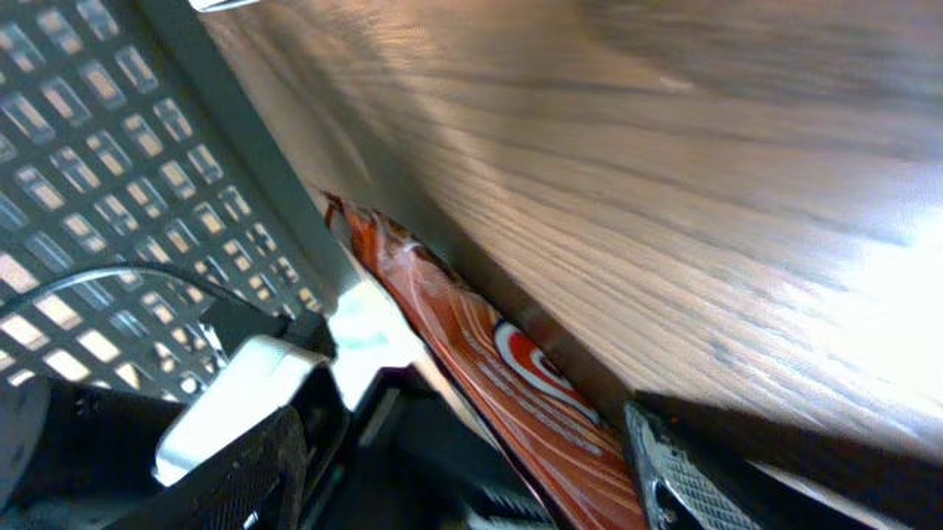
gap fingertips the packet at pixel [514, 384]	2.0 centimeters.
